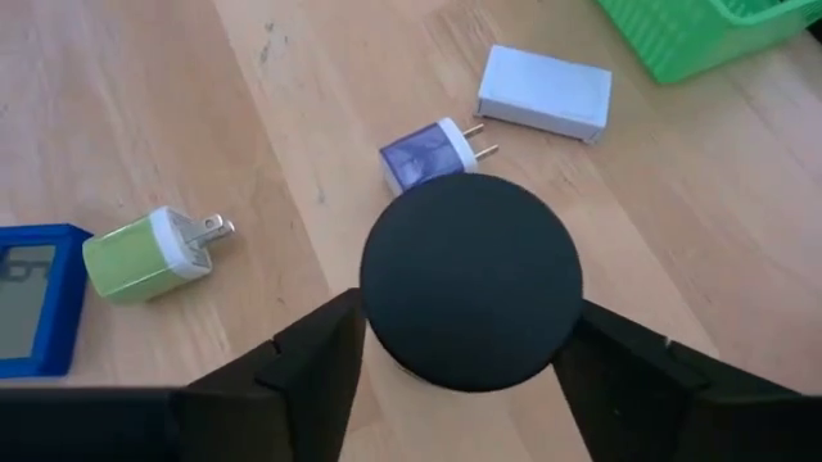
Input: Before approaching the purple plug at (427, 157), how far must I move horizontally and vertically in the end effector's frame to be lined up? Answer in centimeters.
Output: 0.5 centimeters left / 2.4 centimeters up
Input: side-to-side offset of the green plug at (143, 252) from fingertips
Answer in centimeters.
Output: 11.5 centimeters left
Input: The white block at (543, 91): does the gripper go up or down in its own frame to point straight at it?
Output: up
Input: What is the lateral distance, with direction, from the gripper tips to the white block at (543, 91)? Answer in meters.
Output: 0.052 meters right
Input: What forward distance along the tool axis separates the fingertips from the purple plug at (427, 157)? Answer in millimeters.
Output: around 78 millimeters
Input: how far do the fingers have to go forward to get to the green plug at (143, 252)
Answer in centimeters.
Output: around 5.0 centimeters
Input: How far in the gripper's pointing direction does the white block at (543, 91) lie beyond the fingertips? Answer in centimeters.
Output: around 11.6 centimeters
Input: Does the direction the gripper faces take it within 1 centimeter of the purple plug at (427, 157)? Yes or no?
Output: no
